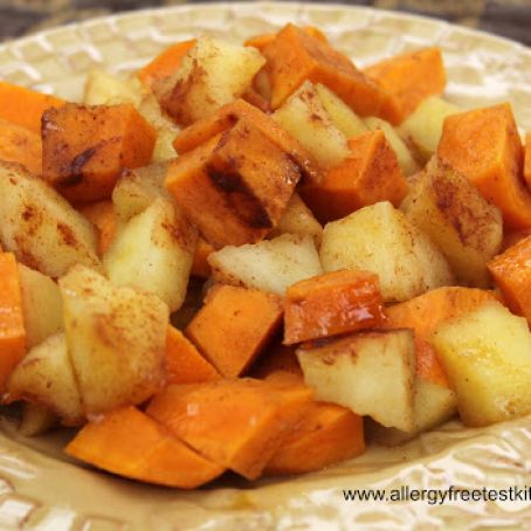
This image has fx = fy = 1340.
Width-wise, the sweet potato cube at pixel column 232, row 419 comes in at 0.016 m.
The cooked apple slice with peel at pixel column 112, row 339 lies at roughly 0.248 m from the camera.
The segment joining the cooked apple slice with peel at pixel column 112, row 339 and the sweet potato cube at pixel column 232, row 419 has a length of 0.027 m.
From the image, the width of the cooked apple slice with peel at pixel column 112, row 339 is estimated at 0.019 m.
